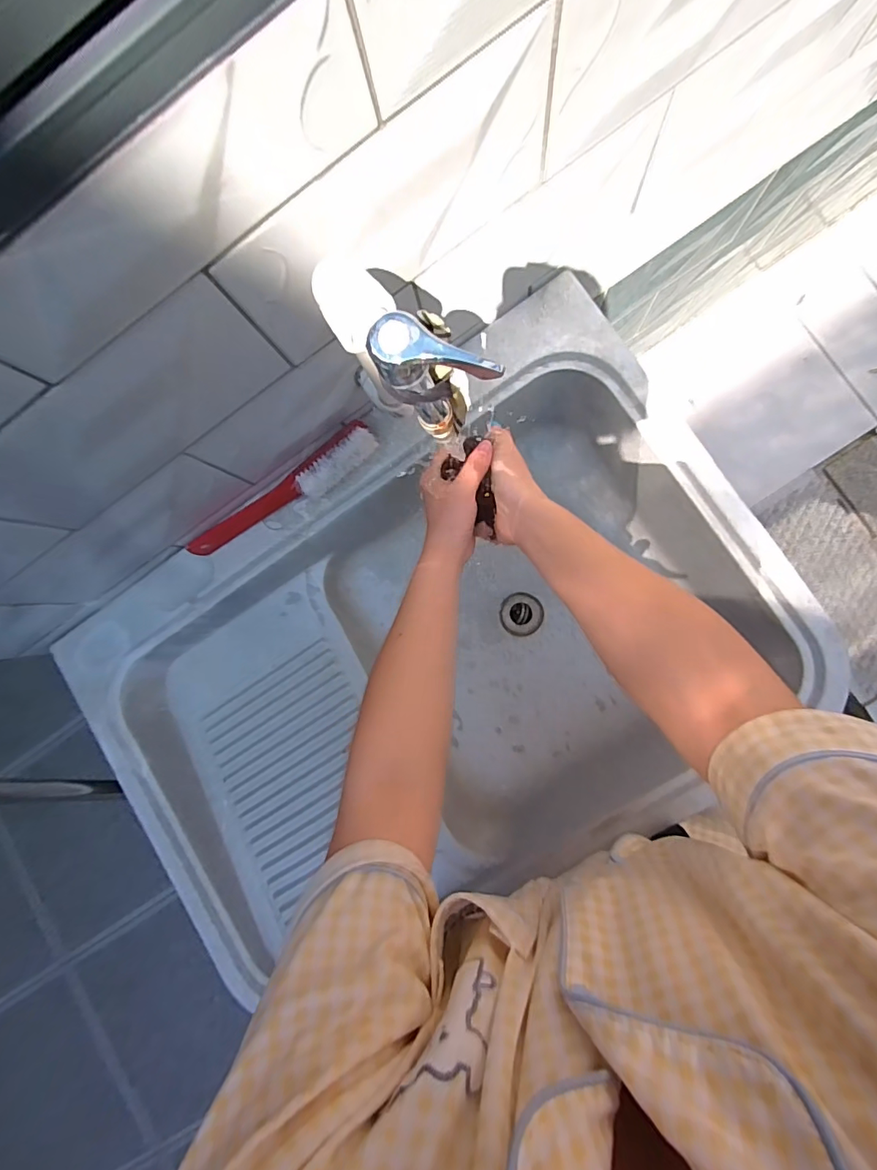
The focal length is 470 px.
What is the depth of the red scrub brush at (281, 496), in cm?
56.6
